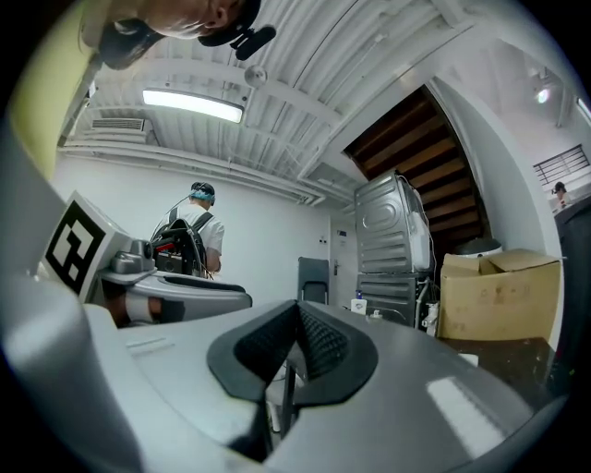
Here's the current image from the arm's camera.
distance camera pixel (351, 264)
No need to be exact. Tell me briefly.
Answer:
About 3.1 meters.
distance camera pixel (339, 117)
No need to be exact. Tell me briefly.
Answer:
About 1.3 meters.
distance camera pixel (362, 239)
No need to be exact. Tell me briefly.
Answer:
About 1.2 meters.
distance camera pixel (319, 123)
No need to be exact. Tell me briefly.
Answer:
About 1.5 meters.
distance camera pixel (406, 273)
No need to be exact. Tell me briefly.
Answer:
About 0.8 meters.
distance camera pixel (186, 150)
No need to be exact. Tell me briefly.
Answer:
About 1.7 meters.
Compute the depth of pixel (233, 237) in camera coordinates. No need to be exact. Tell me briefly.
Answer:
Around 2.1 meters.
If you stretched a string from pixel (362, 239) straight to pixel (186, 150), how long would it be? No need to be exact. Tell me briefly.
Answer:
Roughly 2.9 meters in a straight line.
